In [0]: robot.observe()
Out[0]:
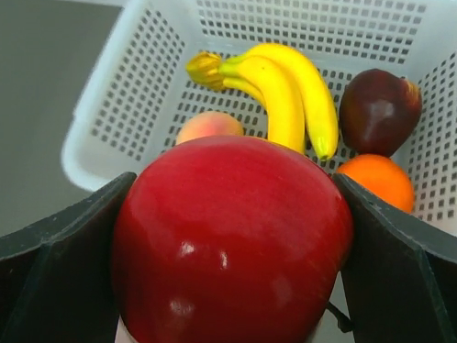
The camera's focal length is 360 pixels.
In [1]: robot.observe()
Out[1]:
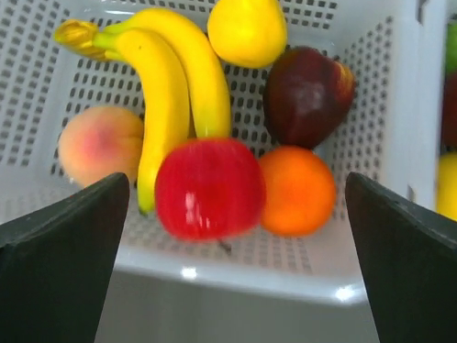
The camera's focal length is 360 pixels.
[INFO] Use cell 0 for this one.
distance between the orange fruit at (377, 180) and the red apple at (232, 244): 25.8 cm
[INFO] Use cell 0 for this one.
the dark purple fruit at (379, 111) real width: 7.3 cm
